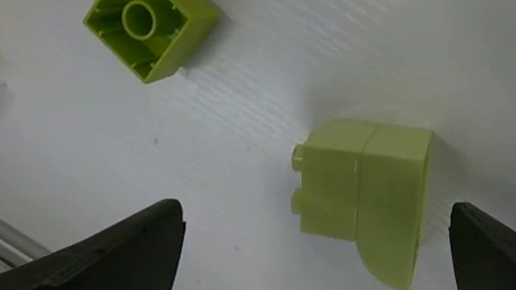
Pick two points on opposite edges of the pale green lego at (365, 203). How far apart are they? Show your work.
Physical size ≈ 4.2 cm
Edges: (293, 195), (422, 210)
Size in the image = √((422 − 293)² + (210 − 195)²) = 130 px
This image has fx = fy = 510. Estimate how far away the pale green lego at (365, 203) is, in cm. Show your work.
Distance = focal length × physical size ÷ size in the image = 510 × 4.2 ÷ 130 = 16.5 cm
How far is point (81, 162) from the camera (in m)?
0.228
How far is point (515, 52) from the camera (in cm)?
16.5
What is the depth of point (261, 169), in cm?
20.4
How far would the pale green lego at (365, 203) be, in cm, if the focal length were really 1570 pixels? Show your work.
Distance = focal length × physical size ÷ size in the image = 1570 × 4.2 ÷ 130 = 50.7 cm
